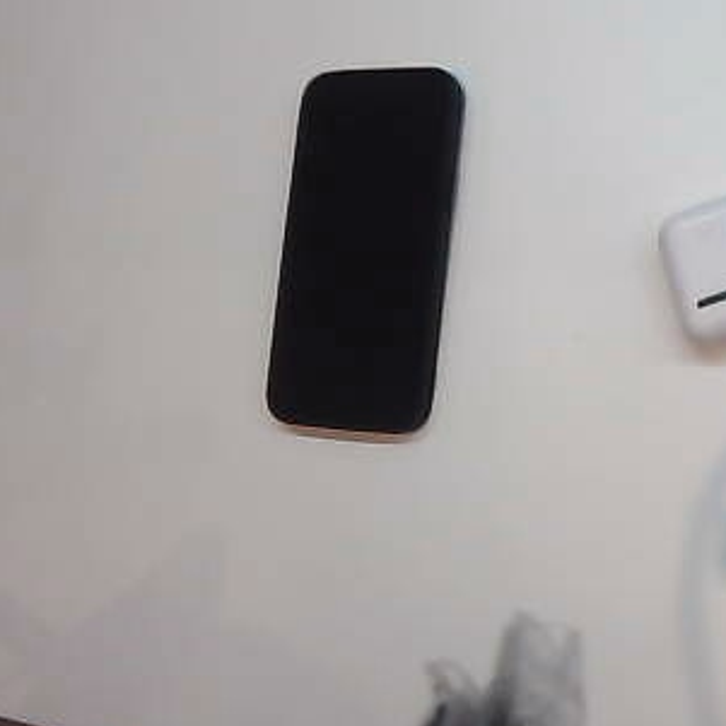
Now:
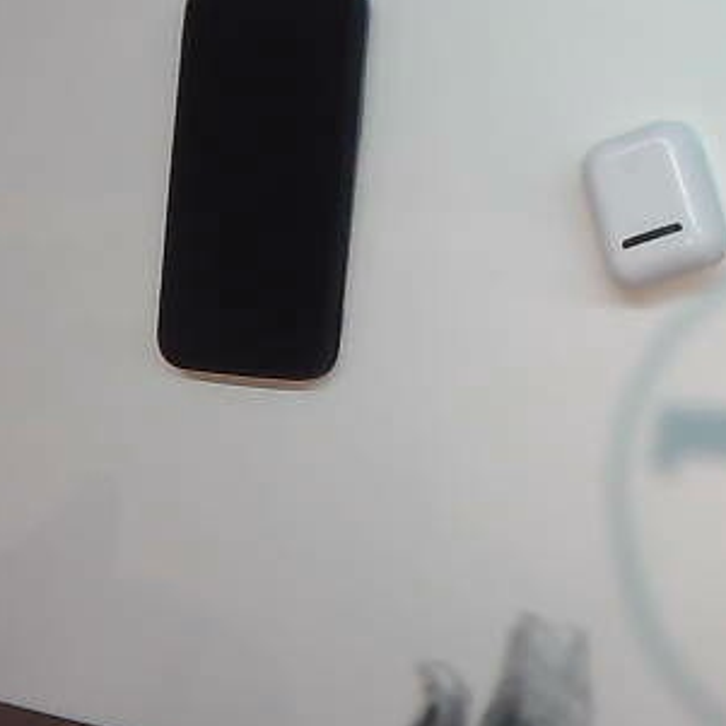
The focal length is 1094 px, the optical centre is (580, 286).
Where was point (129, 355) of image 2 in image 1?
[240, 415]
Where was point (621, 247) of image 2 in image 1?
[696, 306]
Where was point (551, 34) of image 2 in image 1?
[630, 119]
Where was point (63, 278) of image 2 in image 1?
[181, 344]
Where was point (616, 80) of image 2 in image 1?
[690, 159]
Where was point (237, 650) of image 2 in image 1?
[331, 692]
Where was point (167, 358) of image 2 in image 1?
[276, 415]
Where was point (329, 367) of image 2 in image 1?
[422, 423]
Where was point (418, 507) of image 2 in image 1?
[504, 554]
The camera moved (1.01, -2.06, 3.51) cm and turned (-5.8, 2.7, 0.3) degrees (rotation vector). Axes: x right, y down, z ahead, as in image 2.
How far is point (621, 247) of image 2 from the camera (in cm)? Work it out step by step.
Match in image 1: (696, 306)
Lens distortion: small
Without the rotation = (696, 306) rotated by (5.8, -2.7, -0.3) degrees = (644, 195)
Shift in y = 195 - 247 = -52 px
Pixels from centre = 195 - 286 = -91 px
Depth = (focal length * move down - pixels from centre * move ahead) / shift = (1094 * (-2.06) - (-91) * 3.51) / (-52) = (-2253.64 - (-319.41)) / (-52) = -1934.23 / (-52) = 37.2 cm
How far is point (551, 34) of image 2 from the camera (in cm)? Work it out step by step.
Match in image 1: (630, 119)
Lens distortion: small
Without the rotation = (630, 119) rotated by (5.8, -2.7, -0.3) degrees = (578, 4)
Shift in y = 4 - 34 = -30 px
Pixels from centre = 4 - 286 = -282 px
Depth = (focal length * move down - pixels from centre * move ahead) / shift = (1094 * (-2.06) - (-282) * 3.51) / (-30) = (-2253.64 - (-989.82)) / (-30) = -1263.82 / (-30) = 42.1 cm
